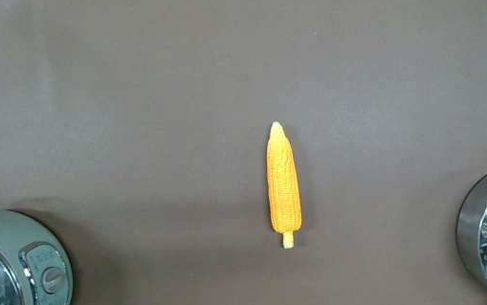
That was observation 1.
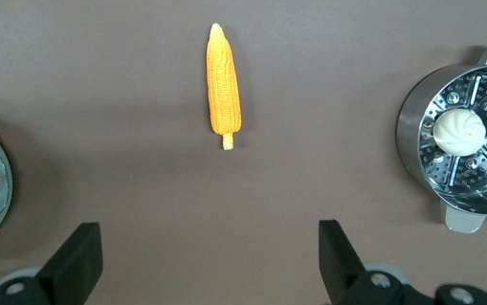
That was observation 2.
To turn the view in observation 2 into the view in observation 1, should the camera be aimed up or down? up
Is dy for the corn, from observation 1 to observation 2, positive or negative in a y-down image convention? negative
